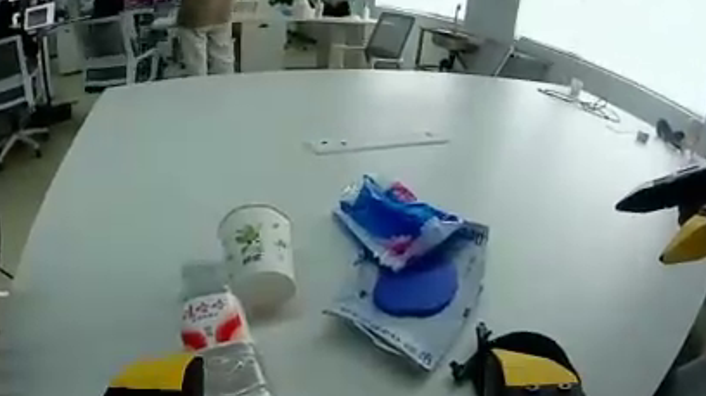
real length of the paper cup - 0.097 m
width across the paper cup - 0.057 m
